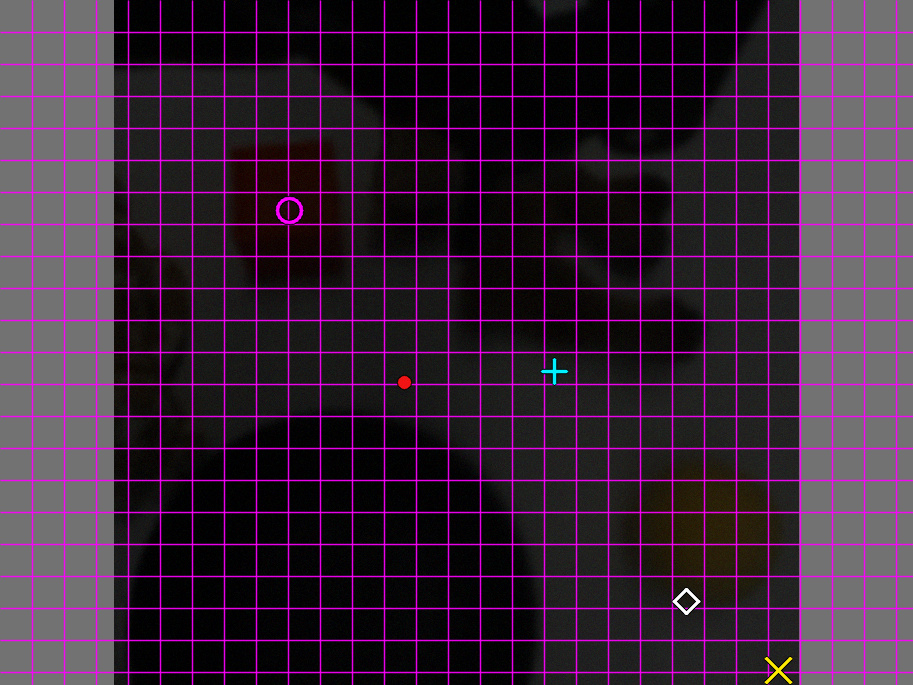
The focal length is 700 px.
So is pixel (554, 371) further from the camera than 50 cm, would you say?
No.
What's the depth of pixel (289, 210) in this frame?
Approximately 36.7 cm.
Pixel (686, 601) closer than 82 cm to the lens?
Yes.
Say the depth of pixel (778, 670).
Approximately 37.8 cm.
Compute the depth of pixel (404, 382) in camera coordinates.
Approximately 39.7 cm.
